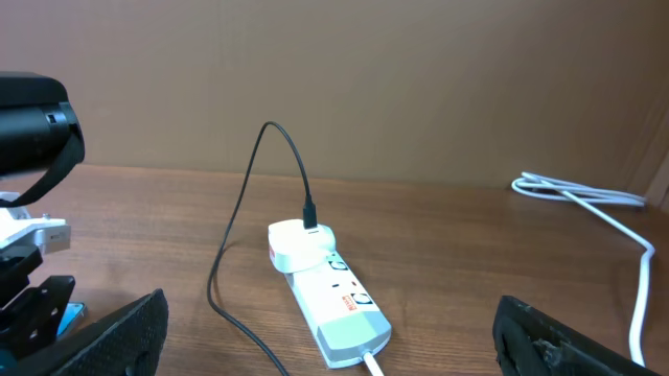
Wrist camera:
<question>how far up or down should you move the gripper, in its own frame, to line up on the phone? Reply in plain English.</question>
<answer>16.6 cm down in the wrist view.</answer>
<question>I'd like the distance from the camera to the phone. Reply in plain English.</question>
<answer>Depth: 31.5 cm.</answer>
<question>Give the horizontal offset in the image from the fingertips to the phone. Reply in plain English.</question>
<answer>24.1 cm left or so.</answer>
